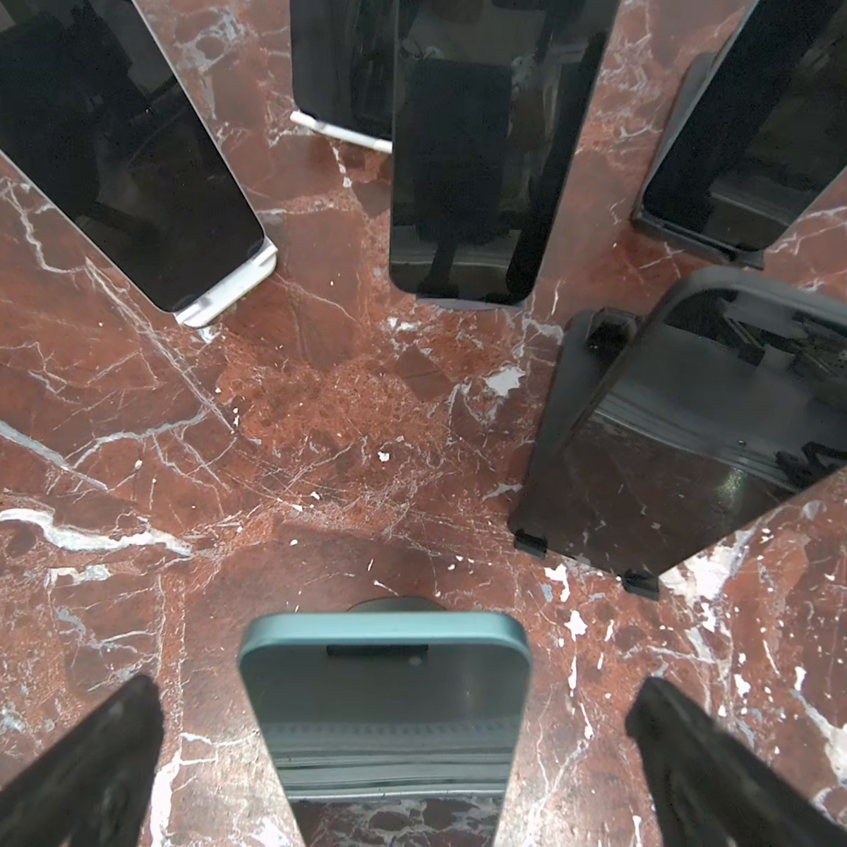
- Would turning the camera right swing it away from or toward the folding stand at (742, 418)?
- Toward
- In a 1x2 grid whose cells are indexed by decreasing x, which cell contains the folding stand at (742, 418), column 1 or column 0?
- Column 0
